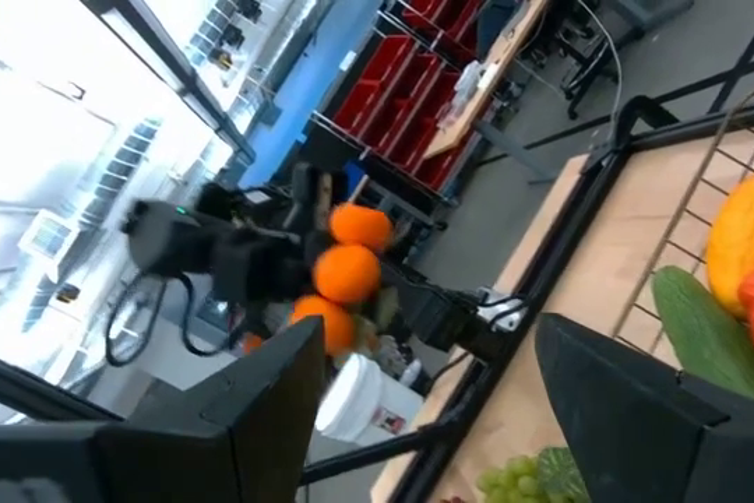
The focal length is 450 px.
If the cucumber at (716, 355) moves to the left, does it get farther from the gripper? no
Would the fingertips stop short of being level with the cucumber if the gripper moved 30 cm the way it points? no
